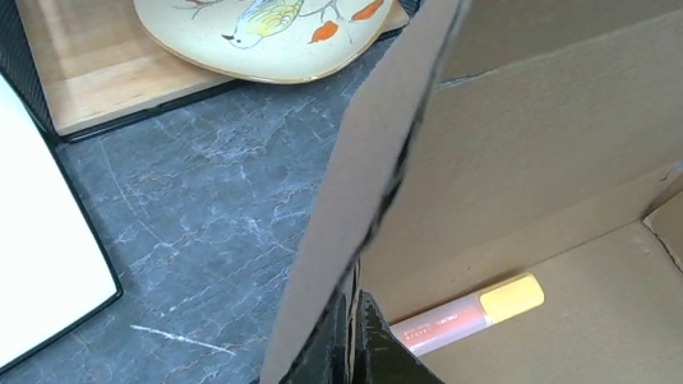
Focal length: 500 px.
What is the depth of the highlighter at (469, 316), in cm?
31.9
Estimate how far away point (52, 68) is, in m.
0.368
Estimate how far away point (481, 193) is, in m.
0.205
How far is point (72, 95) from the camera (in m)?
0.360
